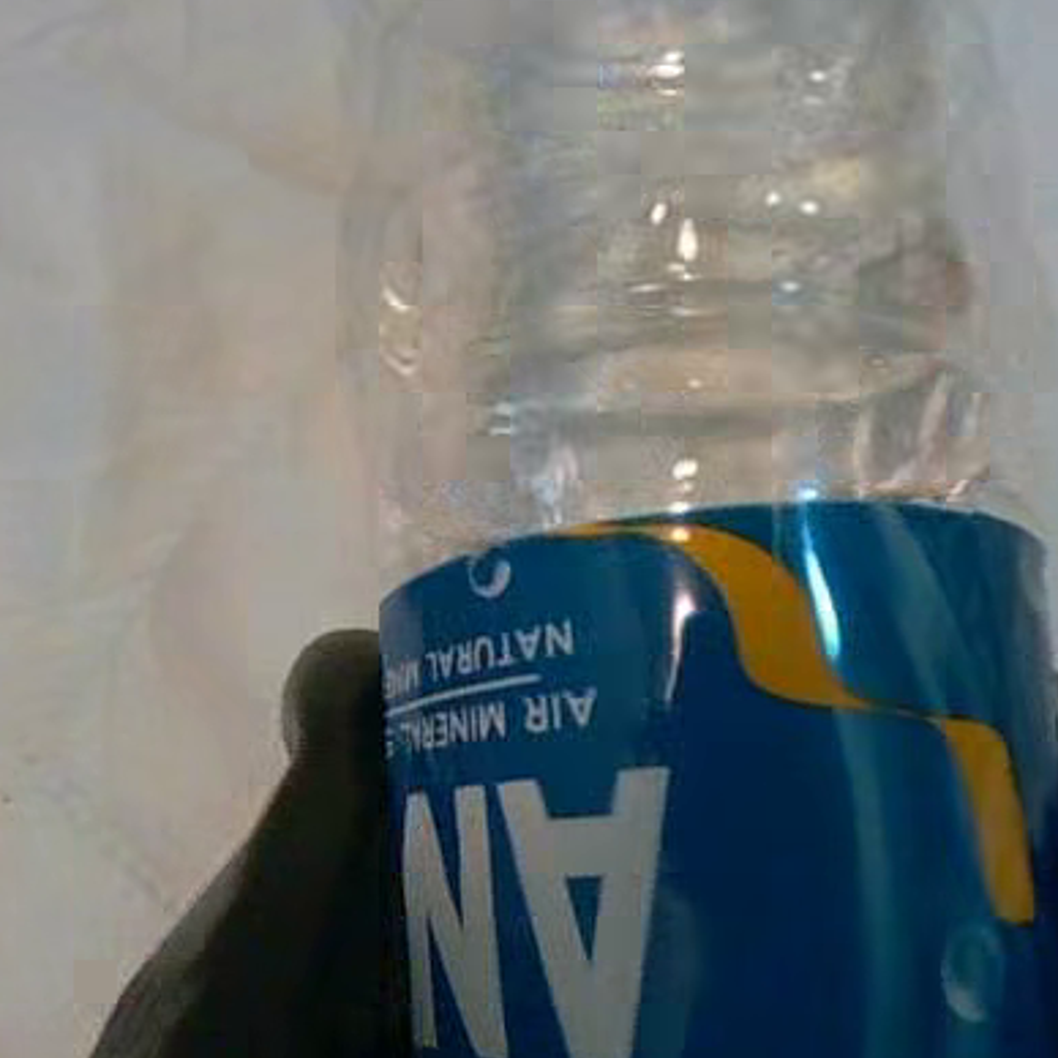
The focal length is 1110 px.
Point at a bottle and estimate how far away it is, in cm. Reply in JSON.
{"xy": [849, 958], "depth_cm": 6.1}
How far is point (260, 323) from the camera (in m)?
0.147
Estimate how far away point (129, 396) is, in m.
0.148
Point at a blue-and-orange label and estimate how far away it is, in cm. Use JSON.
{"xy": [726, 816], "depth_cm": 6.2}
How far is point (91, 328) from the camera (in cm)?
15.3
